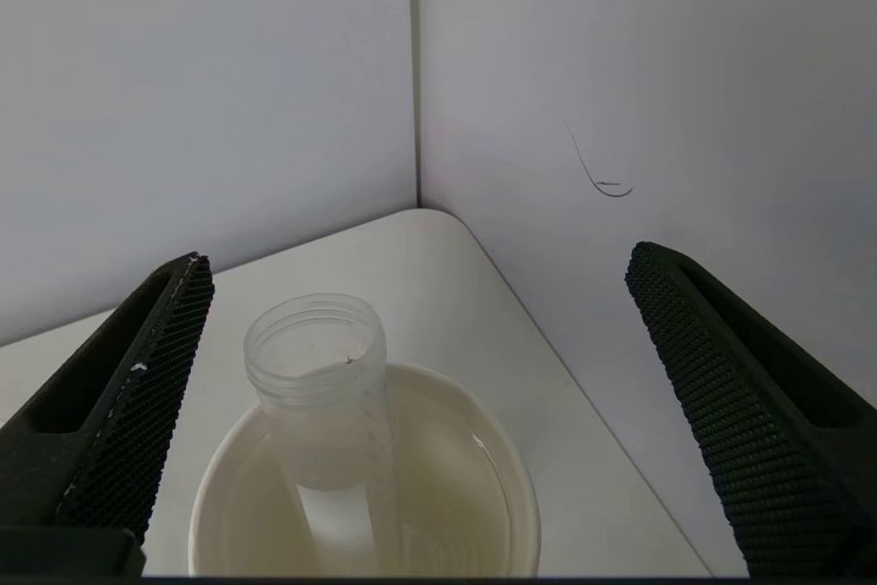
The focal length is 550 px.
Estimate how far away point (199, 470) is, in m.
0.224
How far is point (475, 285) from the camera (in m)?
0.272
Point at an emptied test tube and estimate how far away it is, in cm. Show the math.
Position in the image: (345, 465)
Edge pixels: (271, 440), (389, 431)
Size in the image = √((389 − 271)² + (440 − 431)²) = 118 px
Actual size ≈ 3.0 cm
Distance = focal length × actual size / size in the image = 550 × 3.0 / 118 = 14.0 cm
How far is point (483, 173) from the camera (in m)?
0.246
